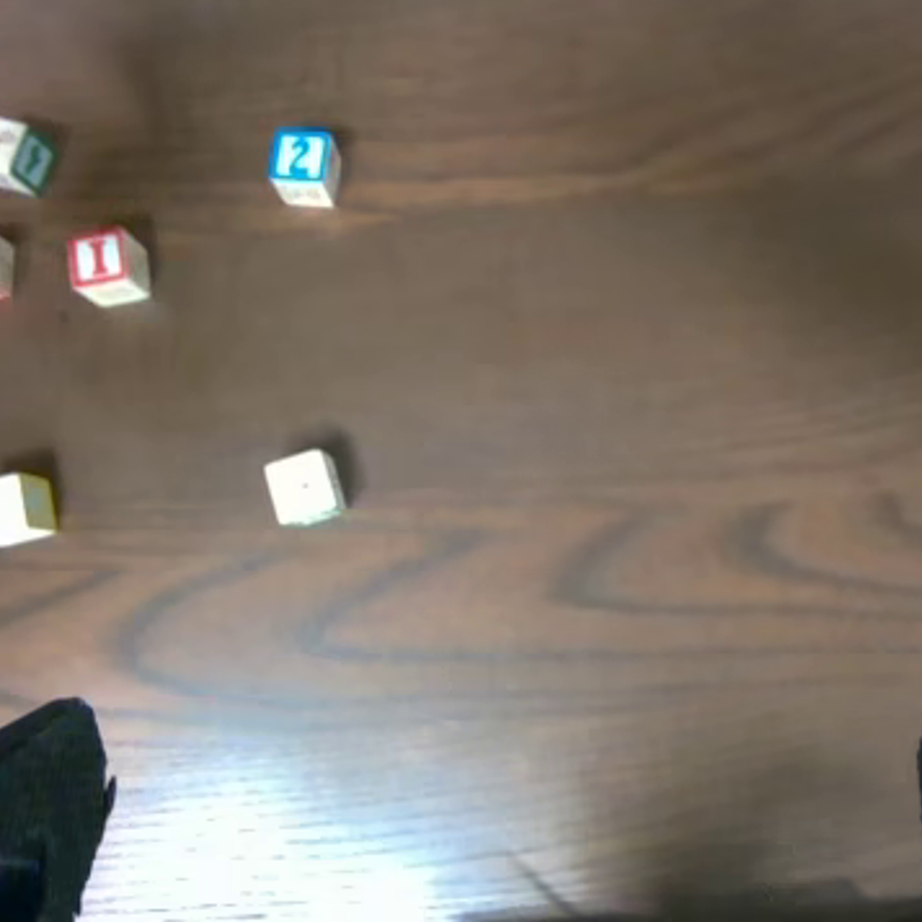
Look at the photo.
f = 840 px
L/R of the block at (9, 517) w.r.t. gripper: left
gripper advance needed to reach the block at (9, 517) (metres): 0.296
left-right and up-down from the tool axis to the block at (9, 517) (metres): left by 0.249, then down by 0.134
